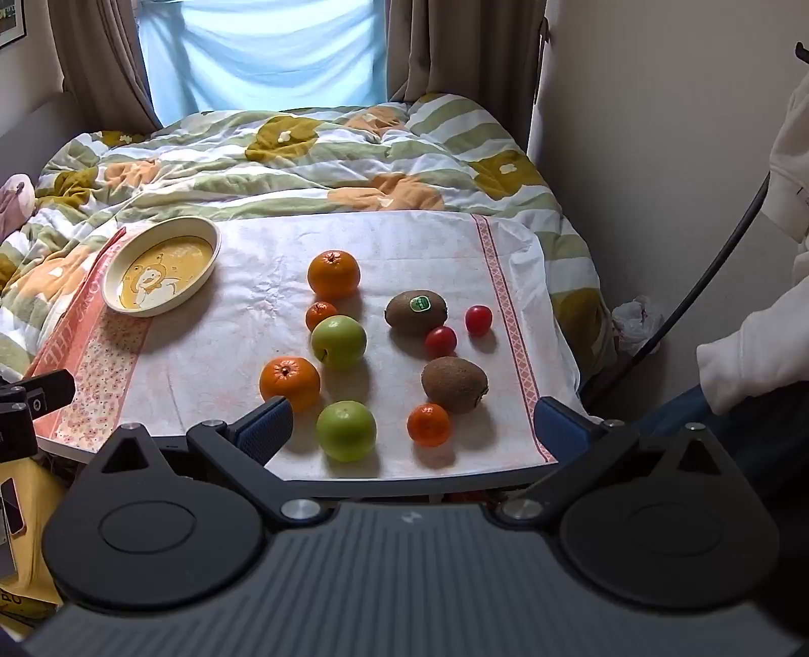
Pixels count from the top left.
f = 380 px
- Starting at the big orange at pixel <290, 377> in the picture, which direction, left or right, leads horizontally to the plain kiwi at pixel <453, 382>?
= right
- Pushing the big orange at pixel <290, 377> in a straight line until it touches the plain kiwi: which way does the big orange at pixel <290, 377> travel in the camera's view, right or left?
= right
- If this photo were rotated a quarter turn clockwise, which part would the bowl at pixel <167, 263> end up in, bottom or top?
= top
